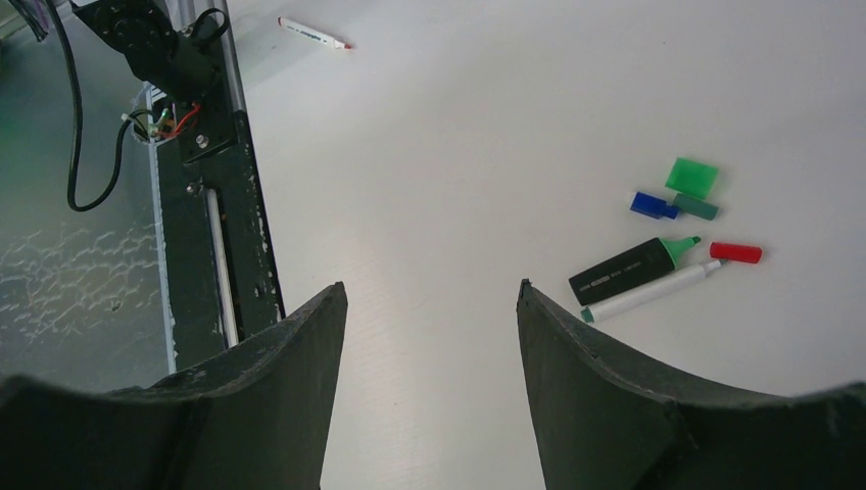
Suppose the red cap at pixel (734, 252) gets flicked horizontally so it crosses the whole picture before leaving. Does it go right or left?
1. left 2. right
1. left

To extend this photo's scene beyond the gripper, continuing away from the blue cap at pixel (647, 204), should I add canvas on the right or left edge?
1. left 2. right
1. left

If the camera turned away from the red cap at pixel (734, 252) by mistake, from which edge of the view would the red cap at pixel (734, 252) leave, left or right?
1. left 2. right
2. right

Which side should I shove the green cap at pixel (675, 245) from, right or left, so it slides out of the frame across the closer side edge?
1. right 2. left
2. left

